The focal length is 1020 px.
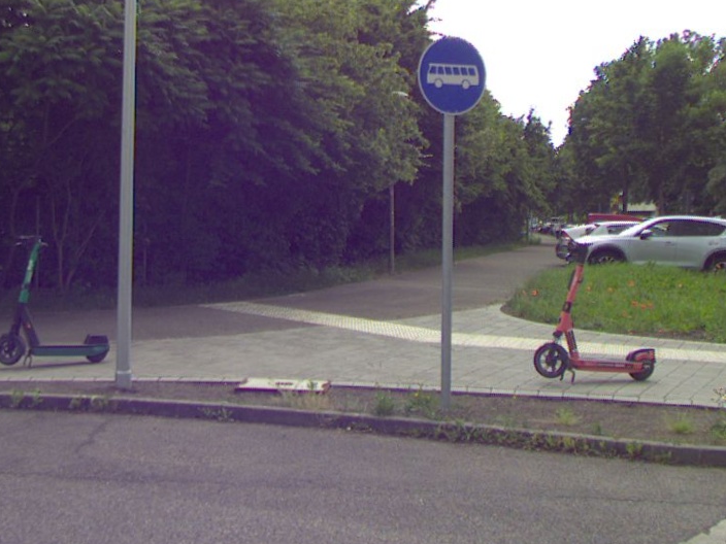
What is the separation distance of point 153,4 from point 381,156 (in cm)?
518

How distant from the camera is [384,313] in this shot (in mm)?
14370

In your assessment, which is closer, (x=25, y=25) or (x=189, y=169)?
(x=25, y=25)

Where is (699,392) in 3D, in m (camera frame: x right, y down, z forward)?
(2.75, 0.95, 9.07)

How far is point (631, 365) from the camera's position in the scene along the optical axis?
32.4 ft

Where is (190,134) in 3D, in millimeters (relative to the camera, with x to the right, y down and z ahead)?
(-3043, -2316, 17618)

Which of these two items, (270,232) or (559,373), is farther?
(270,232)

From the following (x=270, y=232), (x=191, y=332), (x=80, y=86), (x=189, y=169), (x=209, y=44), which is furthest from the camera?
(x=270, y=232)

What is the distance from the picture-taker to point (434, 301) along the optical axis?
1621 centimetres

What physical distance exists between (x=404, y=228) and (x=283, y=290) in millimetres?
16375

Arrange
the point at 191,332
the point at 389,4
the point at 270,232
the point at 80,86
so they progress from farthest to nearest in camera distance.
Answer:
1. the point at 389,4
2. the point at 270,232
3. the point at 80,86
4. the point at 191,332

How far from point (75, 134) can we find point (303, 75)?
3.86 meters

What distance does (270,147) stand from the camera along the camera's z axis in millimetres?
17351

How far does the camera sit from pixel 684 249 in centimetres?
2631

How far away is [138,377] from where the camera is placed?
30.9 ft

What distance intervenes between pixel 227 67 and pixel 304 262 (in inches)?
250

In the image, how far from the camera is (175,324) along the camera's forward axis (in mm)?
12907

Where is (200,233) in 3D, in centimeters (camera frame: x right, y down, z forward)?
(-287, -66, 1783)

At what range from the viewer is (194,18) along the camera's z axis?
14.7 meters

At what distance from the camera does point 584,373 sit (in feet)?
32.9

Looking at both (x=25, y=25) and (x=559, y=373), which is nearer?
(x=559, y=373)

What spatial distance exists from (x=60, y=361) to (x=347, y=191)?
12.9 metres

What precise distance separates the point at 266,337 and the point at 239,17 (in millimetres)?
5808
